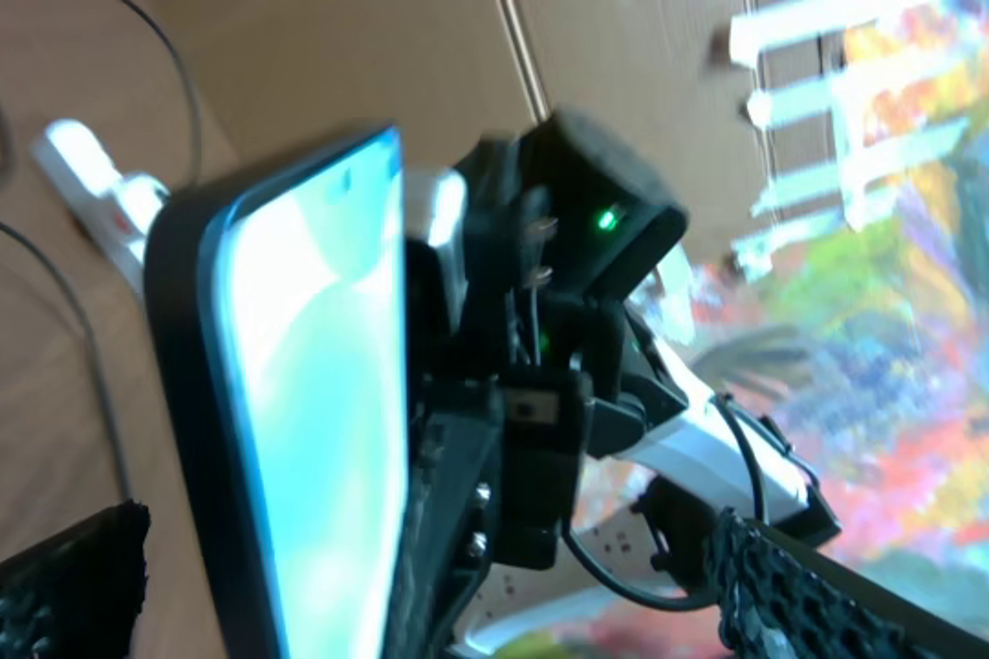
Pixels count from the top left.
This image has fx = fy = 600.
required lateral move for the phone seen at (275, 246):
left
